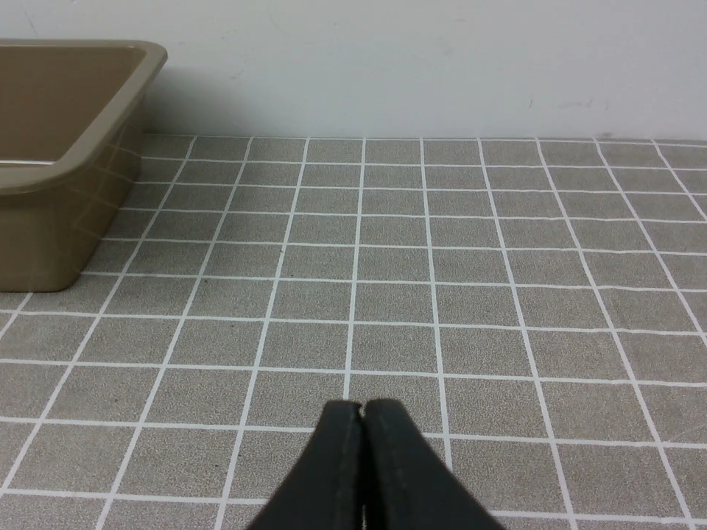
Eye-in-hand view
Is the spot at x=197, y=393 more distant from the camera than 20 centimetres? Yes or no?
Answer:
Yes.
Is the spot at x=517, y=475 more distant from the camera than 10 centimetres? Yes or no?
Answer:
Yes.
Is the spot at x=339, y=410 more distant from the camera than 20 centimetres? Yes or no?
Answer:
No.
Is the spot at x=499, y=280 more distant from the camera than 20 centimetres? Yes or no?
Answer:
Yes.
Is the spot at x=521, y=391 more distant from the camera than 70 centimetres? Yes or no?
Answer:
No.
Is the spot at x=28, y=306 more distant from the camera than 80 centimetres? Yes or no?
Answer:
No.
